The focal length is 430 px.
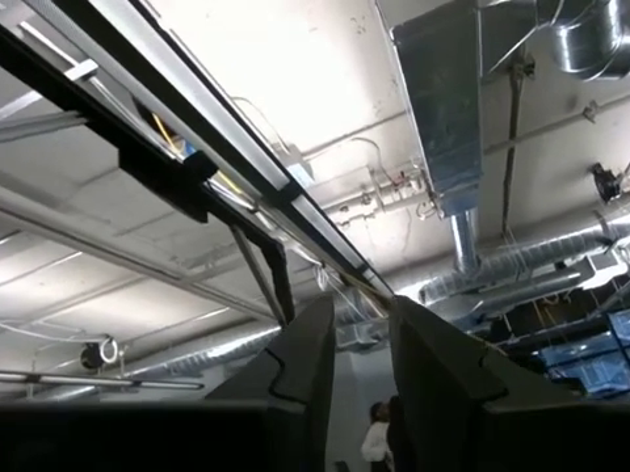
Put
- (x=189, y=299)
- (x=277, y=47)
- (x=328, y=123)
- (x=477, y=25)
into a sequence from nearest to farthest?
1. (x=477, y=25)
2. (x=277, y=47)
3. (x=328, y=123)
4. (x=189, y=299)

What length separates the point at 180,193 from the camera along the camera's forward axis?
83.6 centimetres

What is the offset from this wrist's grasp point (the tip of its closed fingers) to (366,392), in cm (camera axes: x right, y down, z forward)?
(68.5, 208.7, 554.2)

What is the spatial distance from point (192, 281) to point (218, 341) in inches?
49.57

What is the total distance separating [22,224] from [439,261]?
172.12 inches

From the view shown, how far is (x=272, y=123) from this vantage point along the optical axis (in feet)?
9.190

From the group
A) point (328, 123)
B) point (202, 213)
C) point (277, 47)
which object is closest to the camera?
point (202, 213)

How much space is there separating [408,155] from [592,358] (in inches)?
183.23

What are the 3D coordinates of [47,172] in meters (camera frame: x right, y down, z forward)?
(-1.721, -0.411, 2.769)

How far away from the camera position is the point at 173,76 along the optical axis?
4.065ft

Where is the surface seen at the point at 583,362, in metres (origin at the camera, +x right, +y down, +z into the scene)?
(3.830, 1.806, 5.869)

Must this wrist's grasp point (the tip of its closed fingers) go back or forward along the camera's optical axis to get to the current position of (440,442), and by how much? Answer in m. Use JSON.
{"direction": "back", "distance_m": 0.032}

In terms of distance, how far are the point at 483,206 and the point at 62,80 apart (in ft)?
14.770

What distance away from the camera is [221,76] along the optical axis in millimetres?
2389

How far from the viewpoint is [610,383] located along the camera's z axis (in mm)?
5574

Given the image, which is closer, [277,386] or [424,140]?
[277,386]

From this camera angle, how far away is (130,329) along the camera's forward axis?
4969 mm

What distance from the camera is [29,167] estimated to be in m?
2.688

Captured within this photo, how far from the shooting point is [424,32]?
178.9cm

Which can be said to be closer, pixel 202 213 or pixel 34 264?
pixel 202 213

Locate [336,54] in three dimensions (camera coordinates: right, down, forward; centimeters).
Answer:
(12.4, -102.7, 239.3)

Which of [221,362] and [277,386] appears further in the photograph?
[221,362]

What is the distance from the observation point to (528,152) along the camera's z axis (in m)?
3.745

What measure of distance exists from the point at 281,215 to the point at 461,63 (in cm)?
112.6

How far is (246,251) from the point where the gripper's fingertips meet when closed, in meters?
0.980

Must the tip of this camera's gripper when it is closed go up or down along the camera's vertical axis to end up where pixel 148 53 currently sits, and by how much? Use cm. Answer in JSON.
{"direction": "up", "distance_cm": 51.2}

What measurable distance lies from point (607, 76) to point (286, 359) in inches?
110.54
